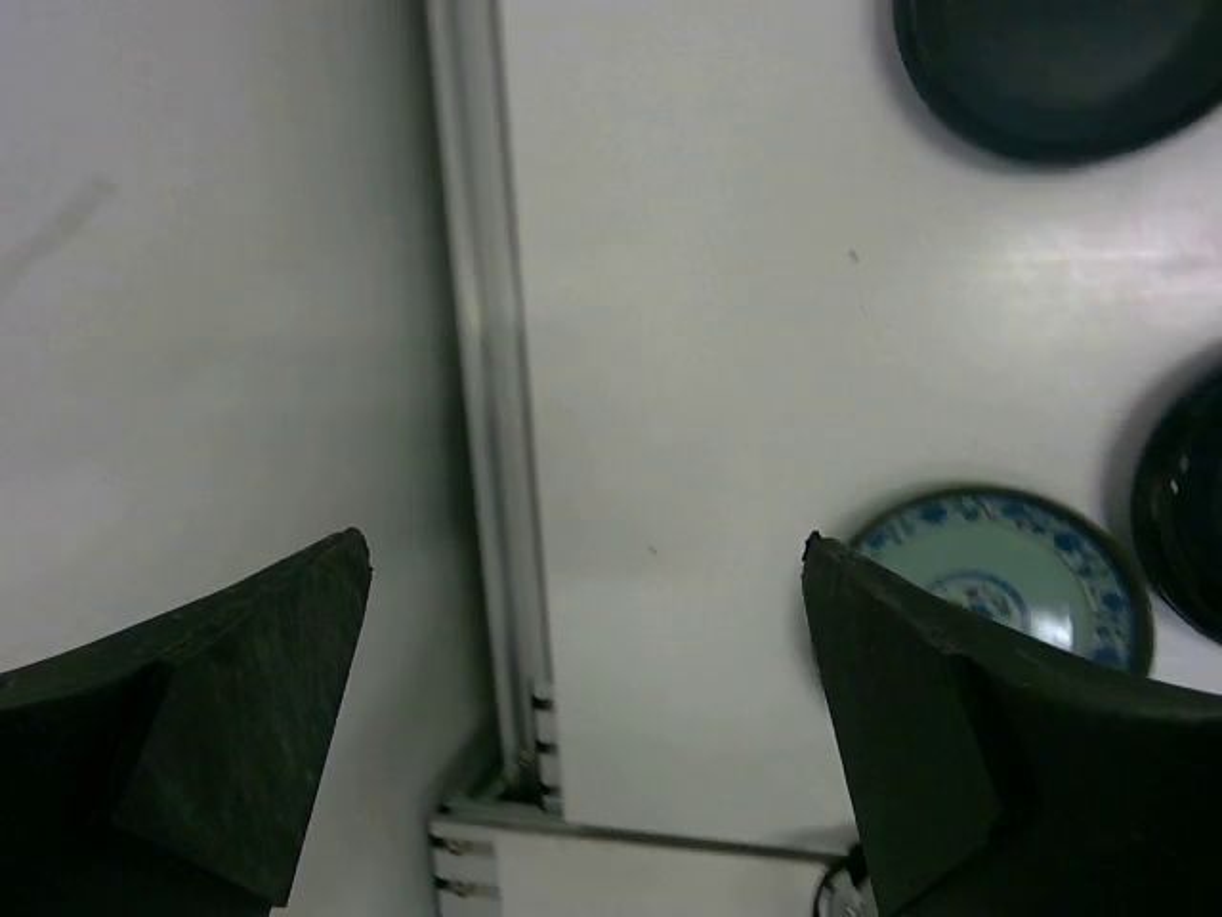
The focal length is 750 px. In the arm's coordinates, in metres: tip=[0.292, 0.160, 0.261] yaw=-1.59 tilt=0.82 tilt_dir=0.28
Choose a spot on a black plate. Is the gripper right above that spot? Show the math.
Black plate: at (1060, 65)
Going straight down, the gripper lands at: (745, 450)
Error right in the image ≈ 0.132 m
Error up in the image ≈ 0.166 m
Image right, in the arm's axes = (cos(yaw), sin(yaw)) = (cos(-1.59), sin(-1.59)) = (-0.019, -1.000)
Image up, in the arm's axes = (-sin(yaw), cos(yaw)) = (1.000, -0.019)
Move = error right × image right + error up × image up = 0.132 × (-0.019, -1.000) + 0.166 × (1.000, -0.019) = (0.163, -0.135) m
Target = tip + move = (0.292, 0.160) + (0.163, -0.135) = (0.455, 0.025) m
Length of the move = √(0.163² + (-0.135)²) = 0.212 m
Lined up (within 0.02 m)? 0.212 ≥ 0.02, so no
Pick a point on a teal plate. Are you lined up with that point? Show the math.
Teal plate: at (993, 575)
Going straight down, the gripper lands at: (745, 450)
Error right in the image ≈ 0.119 m
Error up in the image ≈ -0.058 m
Image right, in the arm's axes = (cos(yaw), sin(yaw)) = (cos(-1.59), sin(-1.59)) = (-0.019, -1.000)
Image up, in the arm's axes = (-sin(yaw), cos(yaw)) = (1.000, -0.019)
Move = error right × image right + error up × image up = 0.119 × (-0.019, -1.000) + (-0.058) × (1.000, -0.019) = (-0.060, -0.118) m
Target = tip + move = (0.292, 0.160) + (-0.060, -0.118) = (0.232, 0.042) m
Length of the move = √((-0.060)² + (-0.118)²) = 0.132 m
Lined up (within 0.02 m)? 0.132 ≥ 0.02, so no
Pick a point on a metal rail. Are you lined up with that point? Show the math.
Metal rail: at (487, 383)
Going straight down, the gripper lands at: (745, 450)
Error right in the image ≈ -0.158 m
Error up in the image ≈ 0.035 m
Image right, in the arm's axes = (cos(yaw), sin(yaw)) = (cos(-1.59), sin(-1.59)) = (-0.019, -1.000)
Image up, in the arm's axes = (-sin(yaw), cos(yaw)) = (1.000, -0.019)
Move = error right × image right + error up × image up = -0.158 × (-0.019, -1.000) + 0.035 × (1.000, -0.019) = (0.038, 0.157) m
Target = tip + move = (0.292, 0.160) + (0.038, 0.157) = (0.330, 0.317) m
Length of the move = √(0.038² + 0.157²) = 0.162 m
Lined up (within 0.02 m)? 0.162 ≥ 0.02, so no
